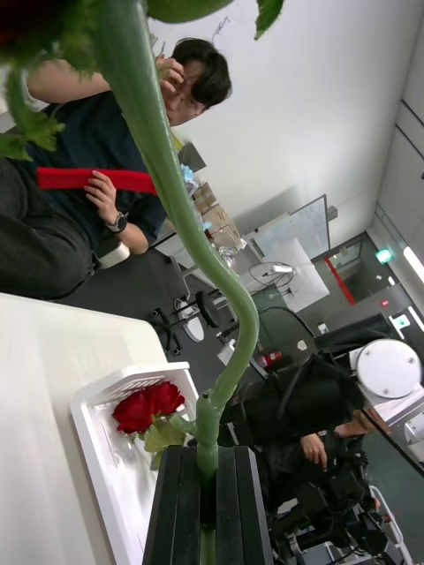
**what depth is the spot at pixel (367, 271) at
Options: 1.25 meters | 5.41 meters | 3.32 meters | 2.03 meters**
5.41 meters

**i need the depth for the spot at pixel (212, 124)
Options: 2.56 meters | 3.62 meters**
2.56 meters

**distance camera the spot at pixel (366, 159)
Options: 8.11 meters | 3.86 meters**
3.86 meters

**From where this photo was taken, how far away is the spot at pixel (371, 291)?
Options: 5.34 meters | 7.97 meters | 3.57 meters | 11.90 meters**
5.34 meters

